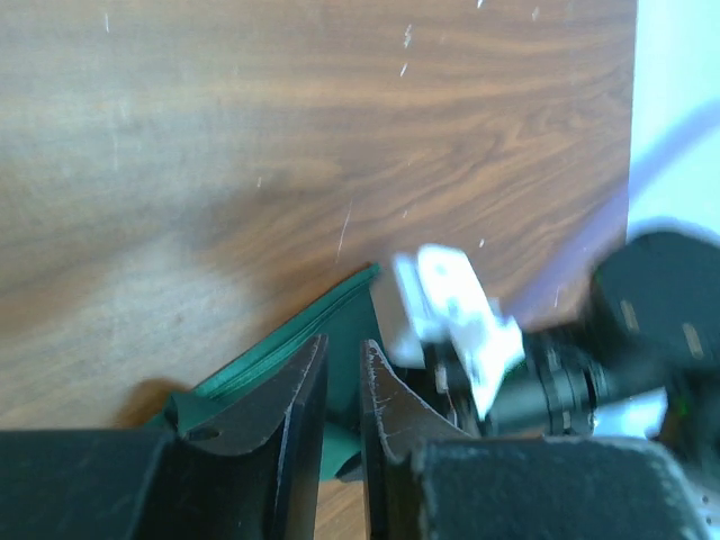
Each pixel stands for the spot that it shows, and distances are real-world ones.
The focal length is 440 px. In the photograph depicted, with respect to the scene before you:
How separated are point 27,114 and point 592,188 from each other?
1.819ft

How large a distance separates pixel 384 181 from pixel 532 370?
154 mm

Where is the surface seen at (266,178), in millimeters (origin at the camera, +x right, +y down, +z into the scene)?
(-56, -53, 242)

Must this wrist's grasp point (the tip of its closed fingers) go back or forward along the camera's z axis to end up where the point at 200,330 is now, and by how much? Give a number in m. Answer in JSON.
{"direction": "forward", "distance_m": 0.082}

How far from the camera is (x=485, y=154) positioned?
377mm

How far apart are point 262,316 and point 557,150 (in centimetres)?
37.0

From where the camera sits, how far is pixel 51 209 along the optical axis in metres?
0.179

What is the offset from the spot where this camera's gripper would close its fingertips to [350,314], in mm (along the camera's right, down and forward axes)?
(-3, 3, 150)

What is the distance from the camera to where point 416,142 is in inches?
12.49

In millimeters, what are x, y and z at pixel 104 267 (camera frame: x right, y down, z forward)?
(-118, -3, 195)

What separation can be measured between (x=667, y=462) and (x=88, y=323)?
0.219 meters

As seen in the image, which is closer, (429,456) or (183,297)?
(429,456)

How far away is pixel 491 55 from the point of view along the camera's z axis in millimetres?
361

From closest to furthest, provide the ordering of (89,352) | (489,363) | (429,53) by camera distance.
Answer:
(489,363), (89,352), (429,53)

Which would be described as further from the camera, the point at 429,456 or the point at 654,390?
the point at 654,390

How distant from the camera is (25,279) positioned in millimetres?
177

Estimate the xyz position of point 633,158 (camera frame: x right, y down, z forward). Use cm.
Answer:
(38.3, -16.6, 62.4)

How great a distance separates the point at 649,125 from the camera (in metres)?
0.621

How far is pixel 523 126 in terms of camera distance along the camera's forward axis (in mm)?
411

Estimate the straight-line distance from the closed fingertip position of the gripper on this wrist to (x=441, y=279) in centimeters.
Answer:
5.9

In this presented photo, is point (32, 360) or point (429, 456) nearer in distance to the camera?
point (429, 456)

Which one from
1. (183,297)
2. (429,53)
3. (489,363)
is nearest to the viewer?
(489,363)

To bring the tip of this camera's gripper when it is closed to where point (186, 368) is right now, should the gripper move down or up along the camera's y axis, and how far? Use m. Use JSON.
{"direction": "down", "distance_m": 0.025}

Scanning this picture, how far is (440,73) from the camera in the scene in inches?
12.72

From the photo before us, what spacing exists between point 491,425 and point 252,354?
13.6cm

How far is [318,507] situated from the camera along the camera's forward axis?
31.0 centimetres

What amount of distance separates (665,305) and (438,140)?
21.0 centimetres
